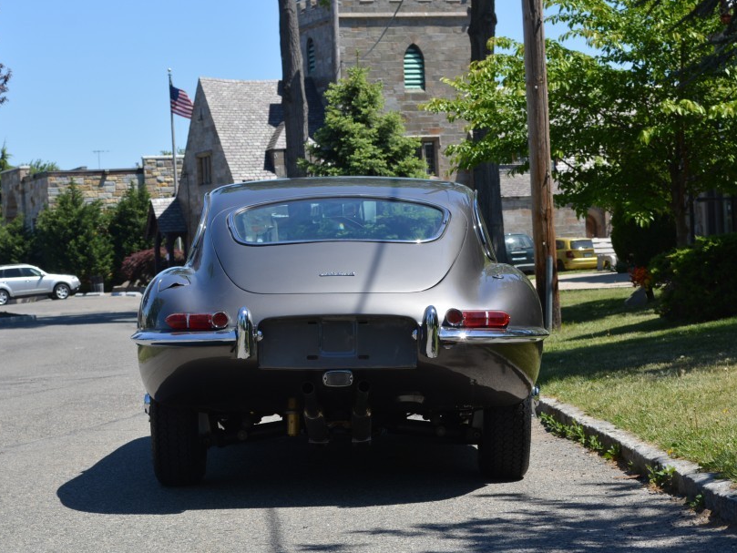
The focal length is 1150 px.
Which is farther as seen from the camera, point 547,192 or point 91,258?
point 91,258

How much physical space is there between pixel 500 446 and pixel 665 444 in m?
0.99

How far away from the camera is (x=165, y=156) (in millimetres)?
57010

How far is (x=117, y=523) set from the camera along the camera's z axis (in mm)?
5677

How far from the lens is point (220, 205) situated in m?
6.73

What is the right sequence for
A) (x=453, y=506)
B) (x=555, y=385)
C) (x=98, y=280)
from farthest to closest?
(x=98, y=280) > (x=555, y=385) > (x=453, y=506)

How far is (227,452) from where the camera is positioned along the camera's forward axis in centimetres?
783

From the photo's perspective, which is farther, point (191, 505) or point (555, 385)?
point (555, 385)

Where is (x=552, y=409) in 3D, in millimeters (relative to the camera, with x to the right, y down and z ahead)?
(1390, 1005, 8726)

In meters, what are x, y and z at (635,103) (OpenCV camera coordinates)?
(3.98, -2.58, 17.24)

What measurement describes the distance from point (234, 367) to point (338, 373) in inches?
20.6

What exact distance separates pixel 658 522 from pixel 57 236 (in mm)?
49387

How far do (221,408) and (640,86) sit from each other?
12544mm

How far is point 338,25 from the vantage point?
47.8 meters

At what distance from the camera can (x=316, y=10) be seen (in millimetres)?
48907

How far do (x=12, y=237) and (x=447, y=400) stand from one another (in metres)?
53.5

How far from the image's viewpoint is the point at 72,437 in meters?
8.70

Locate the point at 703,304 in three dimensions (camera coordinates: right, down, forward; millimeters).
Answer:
(4054, 341, 14009)

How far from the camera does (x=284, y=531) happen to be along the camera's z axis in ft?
17.9

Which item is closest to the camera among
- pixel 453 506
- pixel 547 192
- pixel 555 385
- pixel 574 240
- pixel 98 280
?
pixel 453 506

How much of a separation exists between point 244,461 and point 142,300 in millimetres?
1581

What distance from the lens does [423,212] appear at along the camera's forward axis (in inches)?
260

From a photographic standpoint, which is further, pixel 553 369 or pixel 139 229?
pixel 139 229
